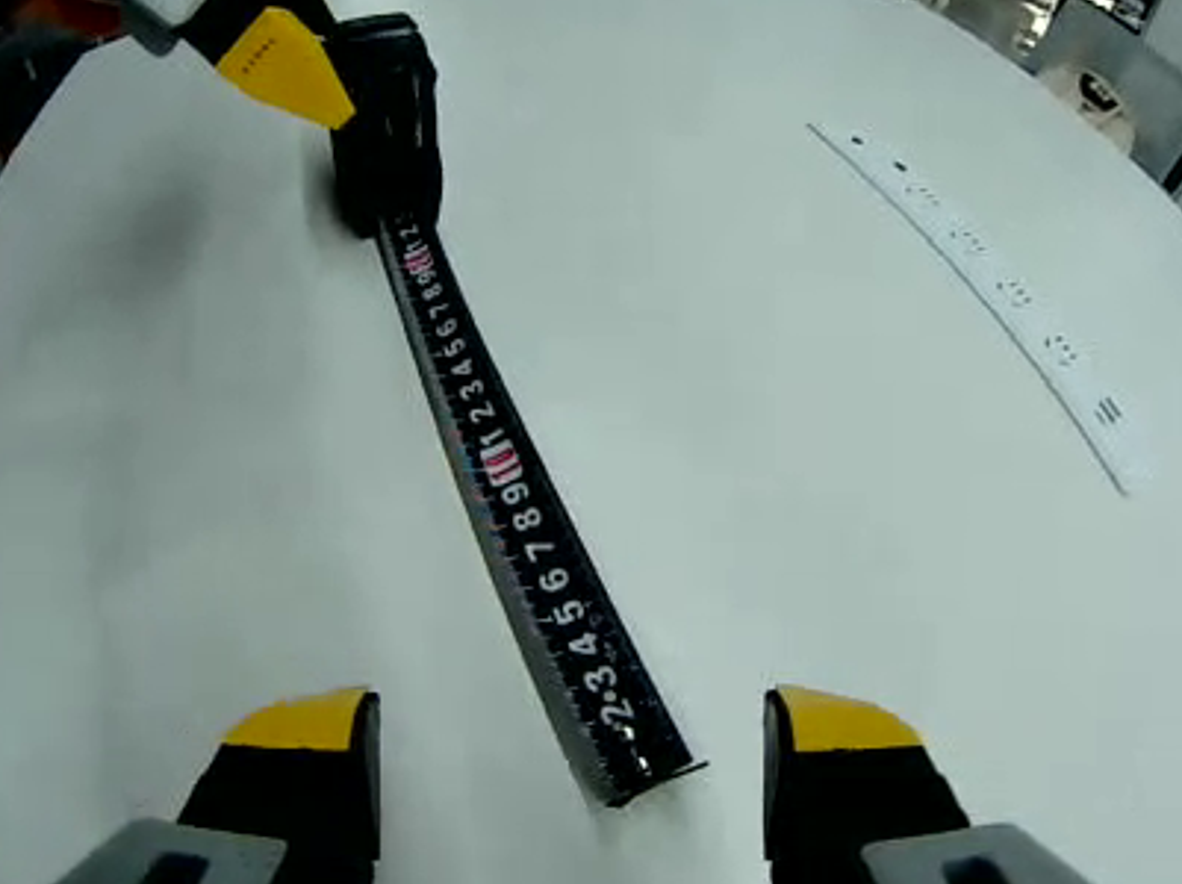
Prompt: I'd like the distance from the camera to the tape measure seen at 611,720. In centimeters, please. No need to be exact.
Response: About 14 cm.

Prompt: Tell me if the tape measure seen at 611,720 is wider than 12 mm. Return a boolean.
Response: True

